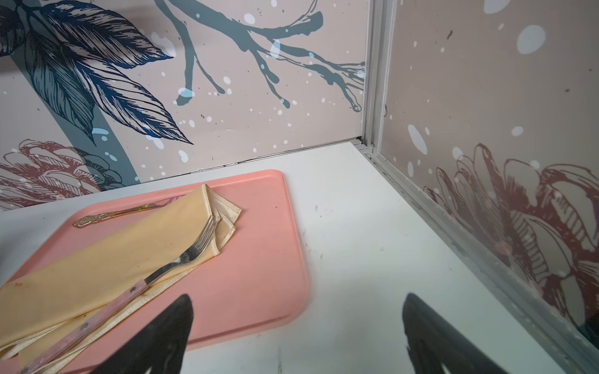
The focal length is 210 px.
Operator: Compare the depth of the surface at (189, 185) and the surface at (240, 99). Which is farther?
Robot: Of the surface at (189, 185) and the surface at (240, 99), the one sitting further away is the surface at (240, 99).
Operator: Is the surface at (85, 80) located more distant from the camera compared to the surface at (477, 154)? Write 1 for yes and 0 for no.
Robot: 1
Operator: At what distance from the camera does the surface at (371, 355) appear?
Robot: The camera sees the surface at (371, 355) at a depth of 0.184m.
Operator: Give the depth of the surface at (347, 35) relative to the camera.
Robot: The surface at (347, 35) appears at a camera distance of 0.432m.
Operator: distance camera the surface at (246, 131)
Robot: The image puts the surface at (246, 131) at a depth of 0.496m.
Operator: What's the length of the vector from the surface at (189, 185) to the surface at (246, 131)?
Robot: Taking depth into account, the surface at (189, 185) and the surface at (246, 131) are 0.174m apart.
